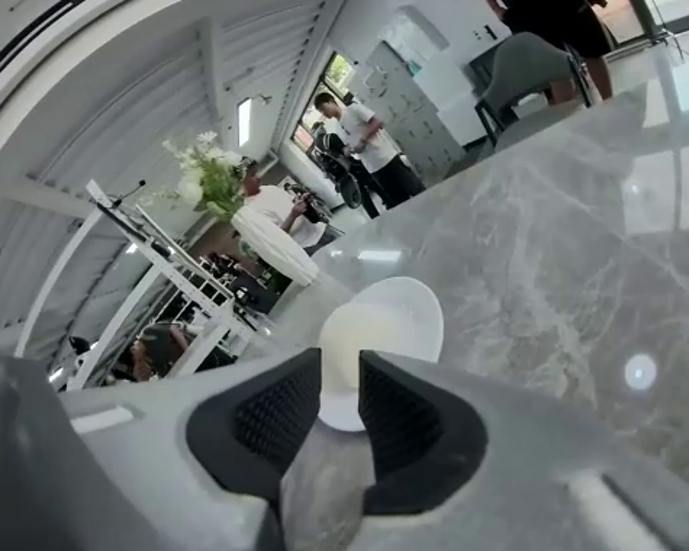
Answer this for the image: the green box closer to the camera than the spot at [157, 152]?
can't see any green box
